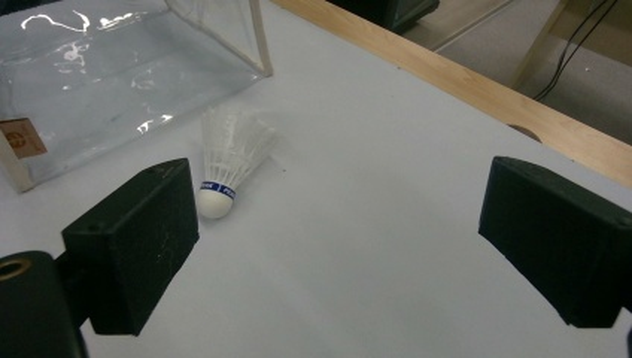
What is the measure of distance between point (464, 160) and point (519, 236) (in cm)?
23.1

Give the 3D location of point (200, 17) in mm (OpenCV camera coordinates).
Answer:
(-145, -203, 405)

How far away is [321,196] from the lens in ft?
0.87

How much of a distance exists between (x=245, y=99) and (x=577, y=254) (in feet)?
1.02

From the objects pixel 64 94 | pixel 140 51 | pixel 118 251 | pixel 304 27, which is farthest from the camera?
pixel 304 27

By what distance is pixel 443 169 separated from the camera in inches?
11.37

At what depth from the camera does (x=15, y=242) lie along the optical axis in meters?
0.23

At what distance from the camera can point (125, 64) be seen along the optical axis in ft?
1.17

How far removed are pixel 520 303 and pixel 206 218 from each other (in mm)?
230

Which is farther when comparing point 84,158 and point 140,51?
point 140,51

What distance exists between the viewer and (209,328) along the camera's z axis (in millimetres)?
199

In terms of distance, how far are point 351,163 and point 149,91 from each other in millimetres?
220

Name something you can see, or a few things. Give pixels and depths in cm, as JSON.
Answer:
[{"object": "shuttlecock", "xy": [227, 160], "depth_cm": 25.5}]

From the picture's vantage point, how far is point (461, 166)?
0.29 m

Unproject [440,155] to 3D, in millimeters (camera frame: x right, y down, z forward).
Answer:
(115, -21, 299)

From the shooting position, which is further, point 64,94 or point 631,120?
point 631,120

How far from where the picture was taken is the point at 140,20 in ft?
1.36

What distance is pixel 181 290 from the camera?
21.2 cm
